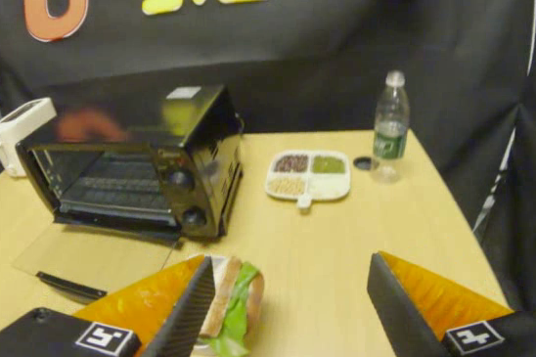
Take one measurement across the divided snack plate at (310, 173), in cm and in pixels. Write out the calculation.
Real size ≈ 15.3 cm
Edge pixels: (266, 179), (350, 179)
Size in the image = 350 - 266 = 84 px
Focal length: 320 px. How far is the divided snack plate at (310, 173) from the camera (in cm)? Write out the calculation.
Distance from the camera = focal length × real size / size in the image = 320 × 15.3 / 84 = 58.3 cm
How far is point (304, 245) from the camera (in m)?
0.43
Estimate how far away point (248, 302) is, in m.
0.24
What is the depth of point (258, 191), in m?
0.56
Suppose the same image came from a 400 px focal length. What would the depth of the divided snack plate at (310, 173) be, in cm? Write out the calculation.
Distance from the camera = focal length × real size / size in the image = 400 × 15.3 / 84 = 72.9 cm
